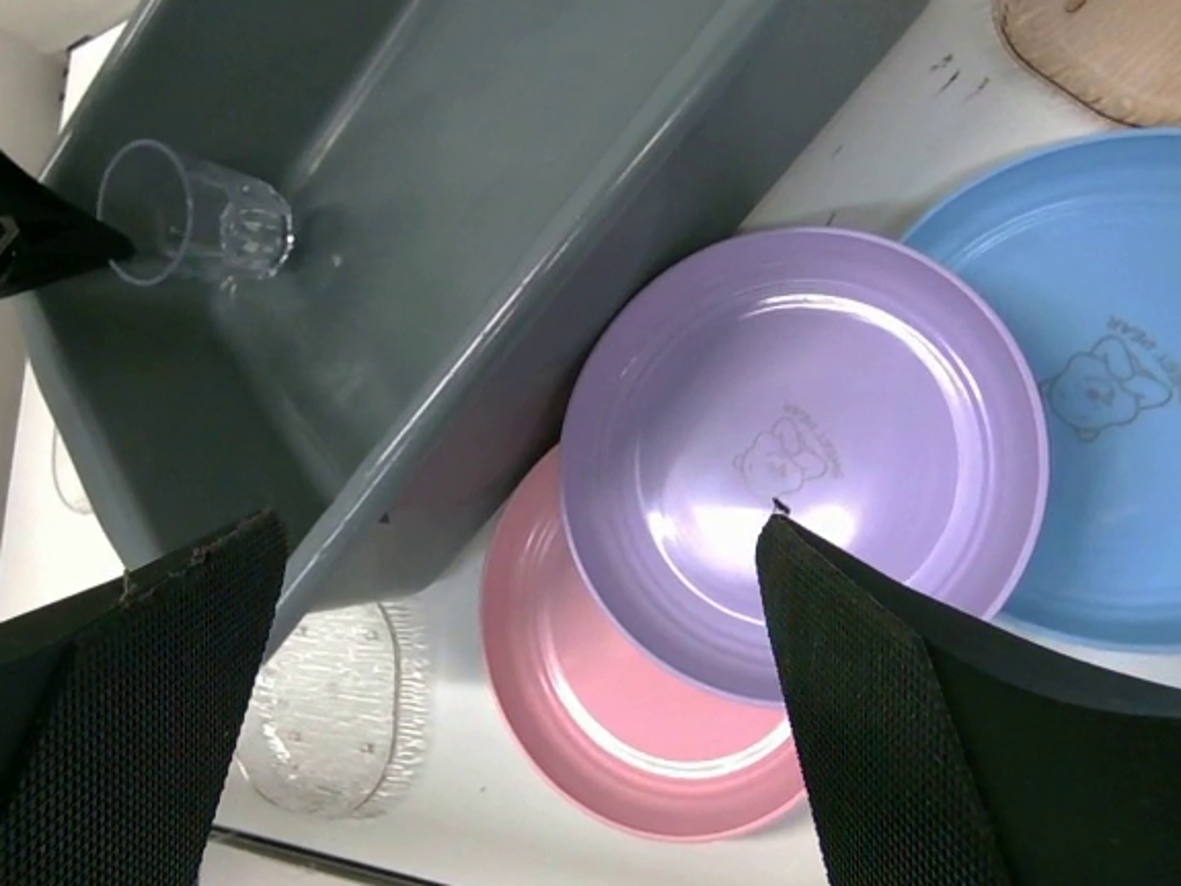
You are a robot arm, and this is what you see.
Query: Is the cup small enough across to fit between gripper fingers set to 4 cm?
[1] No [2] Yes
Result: 1
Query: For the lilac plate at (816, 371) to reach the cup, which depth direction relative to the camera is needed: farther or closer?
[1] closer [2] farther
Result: 2
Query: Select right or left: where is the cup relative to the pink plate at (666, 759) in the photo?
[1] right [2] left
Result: 2
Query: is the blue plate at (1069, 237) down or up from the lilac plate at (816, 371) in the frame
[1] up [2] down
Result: 1
